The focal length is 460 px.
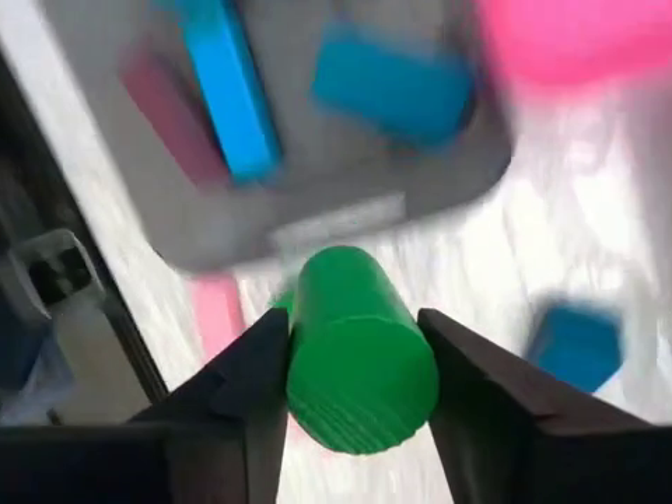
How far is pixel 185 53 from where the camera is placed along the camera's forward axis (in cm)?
23.0

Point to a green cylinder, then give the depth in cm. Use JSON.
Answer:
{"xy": [352, 352], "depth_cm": 8.0}

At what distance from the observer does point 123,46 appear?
241 mm

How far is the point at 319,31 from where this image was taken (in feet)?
0.681

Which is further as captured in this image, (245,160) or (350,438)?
(245,160)

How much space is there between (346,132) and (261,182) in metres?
0.054

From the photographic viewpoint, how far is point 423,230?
228 millimetres

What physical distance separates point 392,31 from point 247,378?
0.177 metres

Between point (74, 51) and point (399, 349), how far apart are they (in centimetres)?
27.0

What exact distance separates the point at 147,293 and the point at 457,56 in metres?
0.236

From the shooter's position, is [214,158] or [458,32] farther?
[214,158]

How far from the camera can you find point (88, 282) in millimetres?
290

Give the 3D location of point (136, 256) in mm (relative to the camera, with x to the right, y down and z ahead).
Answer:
(-132, 3, 293)

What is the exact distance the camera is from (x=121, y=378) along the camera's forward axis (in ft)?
1.122

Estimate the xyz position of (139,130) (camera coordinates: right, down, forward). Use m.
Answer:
(-0.115, -0.071, 0.258)

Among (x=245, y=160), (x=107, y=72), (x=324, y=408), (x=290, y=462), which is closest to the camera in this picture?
(x=324, y=408)

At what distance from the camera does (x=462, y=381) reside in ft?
0.259

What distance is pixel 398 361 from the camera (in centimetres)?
8.1
